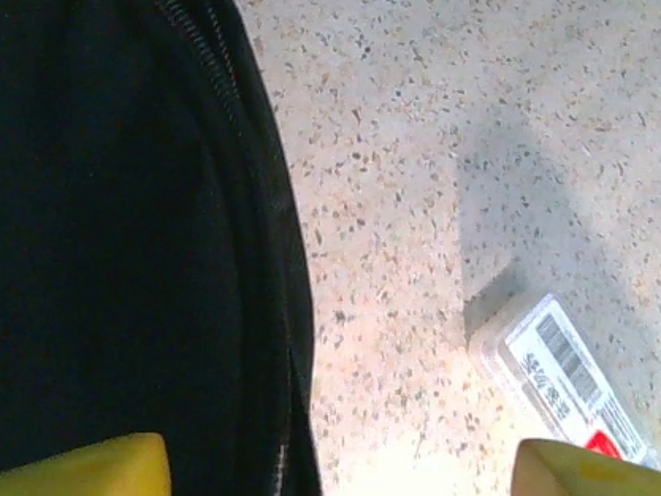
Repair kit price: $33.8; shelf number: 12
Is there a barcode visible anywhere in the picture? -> Yes, there is one.
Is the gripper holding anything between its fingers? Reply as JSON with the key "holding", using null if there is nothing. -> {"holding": null}
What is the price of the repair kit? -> The repair kit costs $33.8.
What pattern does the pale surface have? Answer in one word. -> Speckled
How do the surface at (x=655, y=270) and the surface at (x=336, y=0) compare, which is closer to the camera? -> the surface at (x=336, y=0)
Is the small barcoded packet at (x=566, y=381) nearer the camera than the surface at (x=598, y=46) is? (Y/N) -> Y
How far back from the lens is the speckled table at (x=490, y=103) in cm? -> 25.8 cm
